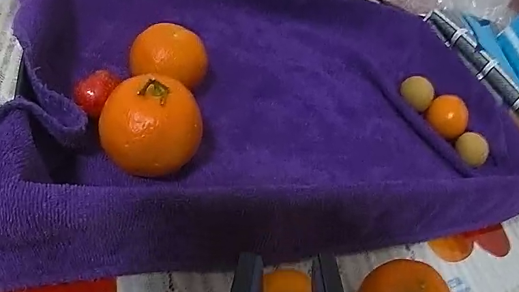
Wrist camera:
> Reading the image from its right edge, does the pale yellow fruit located at <417, 89> come later than the small orange fruit located at <152, 123>?
no
> Suppose a depth sensor read the pale yellow fruit located at <417, 89> as exactly as far away as the small orange fruit located at <152, 123>, and the reading for the small orange fruit located at <152, 123> was accurate. Was the reading for the pale yellow fruit located at <417, 89> too low or too high?
too low
> Suppose the small red fruit located at <91, 93> and the pale yellow fruit located at <417, 89> traded spots. Would the small red fruit located at <91, 93> then be farther from the camera than the pale yellow fruit located at <417, 89>?
yes
> Compared with the left side of the image, does the right side show more or less of the small orange fruit located at <152, 123>?
less
> If the small red fruit located at <91, 93> started tipping sideways toward the pale yellow fruit located at <417, 89>, which side of the small red fruit located at <91, 93>, right or left as the camera sees it, would need a brace?
right
> On which side should I place a label so it stays clear of the small red fruit located at <91, 93>, right or left?
right
